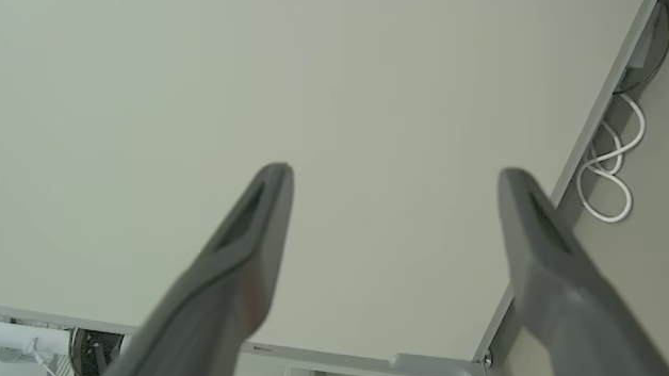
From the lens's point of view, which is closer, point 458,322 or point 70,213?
point 70,213

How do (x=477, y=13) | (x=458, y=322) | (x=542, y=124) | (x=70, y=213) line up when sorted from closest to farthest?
1. (x=477, y=13)
2. (x=542, y=124)
3. (x=70, y=213)
4. (x=458, y=322)

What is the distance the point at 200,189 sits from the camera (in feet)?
2.774

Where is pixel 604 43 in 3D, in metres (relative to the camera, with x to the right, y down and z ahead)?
(0.388, -0.209, 0.701)

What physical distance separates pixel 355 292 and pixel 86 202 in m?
0.463

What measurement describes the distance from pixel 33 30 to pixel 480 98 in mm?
613

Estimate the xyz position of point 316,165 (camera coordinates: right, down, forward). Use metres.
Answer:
(-0.027, -0.036, 0.820)

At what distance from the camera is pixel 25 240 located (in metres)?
0.903

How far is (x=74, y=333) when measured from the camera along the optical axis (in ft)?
3.561

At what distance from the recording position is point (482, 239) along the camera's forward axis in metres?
0.894

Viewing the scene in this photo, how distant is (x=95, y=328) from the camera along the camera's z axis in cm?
101.3

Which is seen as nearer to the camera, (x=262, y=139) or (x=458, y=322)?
(x=262, y=139)

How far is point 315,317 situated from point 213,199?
1.000 feet

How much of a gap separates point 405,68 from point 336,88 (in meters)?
0.103

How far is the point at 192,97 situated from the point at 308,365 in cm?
56.6

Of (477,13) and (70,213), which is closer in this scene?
(477,13)

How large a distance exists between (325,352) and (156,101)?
0.573 m

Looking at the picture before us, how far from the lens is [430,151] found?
2.630 ft

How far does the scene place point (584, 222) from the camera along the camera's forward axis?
868 mm

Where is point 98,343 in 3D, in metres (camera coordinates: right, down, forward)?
(-0.471, 0.311, 1.129)

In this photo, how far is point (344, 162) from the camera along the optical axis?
2.674 ft

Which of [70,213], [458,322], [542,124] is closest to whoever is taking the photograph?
[542,124]

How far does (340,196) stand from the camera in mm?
851
